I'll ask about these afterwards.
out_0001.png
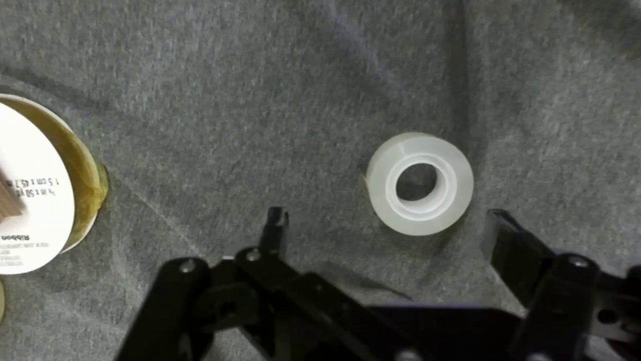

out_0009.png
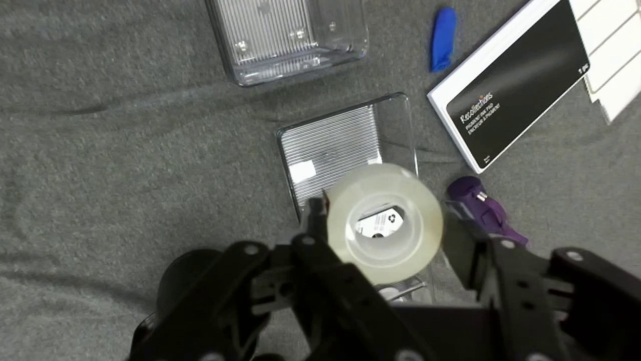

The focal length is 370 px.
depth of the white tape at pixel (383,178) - 16.4 cm.
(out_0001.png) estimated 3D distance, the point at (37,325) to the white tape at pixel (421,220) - 26.2 cm.
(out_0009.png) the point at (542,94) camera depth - 45.2 cm.
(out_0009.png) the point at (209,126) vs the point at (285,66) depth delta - 8.1 cm.
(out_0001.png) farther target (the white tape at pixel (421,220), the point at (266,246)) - The white tape at pixel (421,220).
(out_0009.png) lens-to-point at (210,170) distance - 35.5 cm.
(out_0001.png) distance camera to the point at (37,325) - 24.8 cm.
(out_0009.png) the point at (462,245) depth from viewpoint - 15.0 cm.
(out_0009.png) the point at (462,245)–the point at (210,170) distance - 26.5 cm.
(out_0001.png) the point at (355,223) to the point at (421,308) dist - 12.3 cm.
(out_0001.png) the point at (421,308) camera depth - 9.6 cm.
